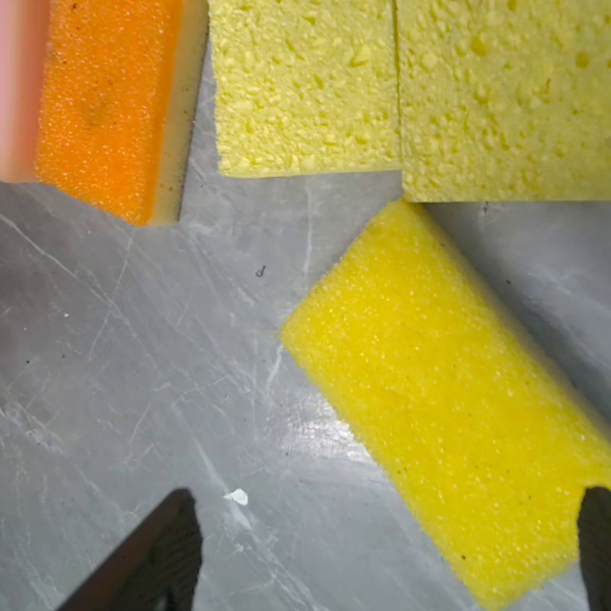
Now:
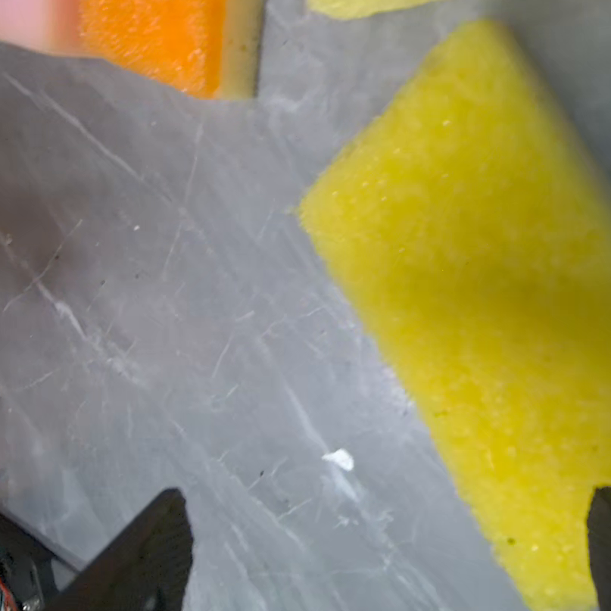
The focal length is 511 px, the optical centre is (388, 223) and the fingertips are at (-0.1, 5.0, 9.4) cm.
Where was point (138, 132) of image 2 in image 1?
[74, 237]
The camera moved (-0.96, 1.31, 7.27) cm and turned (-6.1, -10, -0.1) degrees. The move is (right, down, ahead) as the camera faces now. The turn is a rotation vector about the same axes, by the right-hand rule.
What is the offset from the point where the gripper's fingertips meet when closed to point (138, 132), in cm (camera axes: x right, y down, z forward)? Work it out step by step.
Same point in image 1: (74, 237)
Lens distortion: small, but non-square pixels can throw off triangulation
Depth by eye ≈ 21.0 cm
Right of the camera ≈ -10.3 cm
Down from the camera ≈ -3.5 cm
Offset = (right, down, depth) - fingertips = (-10.3, -3.5, 21.0) - (-0.1, 5.0, 9.4) = (-10.2, -8.5, 11.6) cm
Would the fingertips close on that exact spot? no
